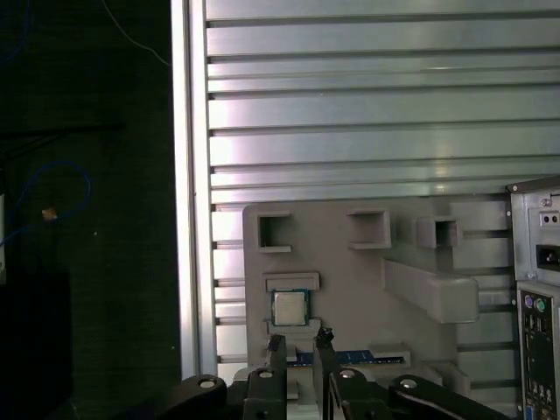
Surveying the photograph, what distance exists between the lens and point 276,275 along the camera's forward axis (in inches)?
13.86

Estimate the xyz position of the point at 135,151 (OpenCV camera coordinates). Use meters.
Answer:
(-0.516, -0.227, 1.242)

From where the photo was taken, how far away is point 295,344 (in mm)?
357

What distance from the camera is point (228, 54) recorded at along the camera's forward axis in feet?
1.235

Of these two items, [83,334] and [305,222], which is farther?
[83,334]

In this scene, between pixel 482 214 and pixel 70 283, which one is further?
pixel 70 283

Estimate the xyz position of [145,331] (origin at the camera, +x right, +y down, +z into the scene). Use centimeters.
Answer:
(-47.1, 41.3, 122.2)

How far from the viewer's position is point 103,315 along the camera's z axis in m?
1.221

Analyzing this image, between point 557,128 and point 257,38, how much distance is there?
1.123ft

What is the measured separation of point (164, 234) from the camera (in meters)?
1.231

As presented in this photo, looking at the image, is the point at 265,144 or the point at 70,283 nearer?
the point at 265,144

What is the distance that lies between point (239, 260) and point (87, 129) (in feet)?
3.633

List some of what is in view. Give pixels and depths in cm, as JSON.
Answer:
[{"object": "cpu", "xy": [289, 306], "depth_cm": 34.7}]

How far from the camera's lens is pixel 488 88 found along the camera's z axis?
37.6 cm

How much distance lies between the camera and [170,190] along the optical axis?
123.6 cm

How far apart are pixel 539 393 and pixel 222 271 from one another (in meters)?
0.334

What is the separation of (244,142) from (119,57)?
45.44 inches

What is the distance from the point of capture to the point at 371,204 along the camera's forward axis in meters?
0.367
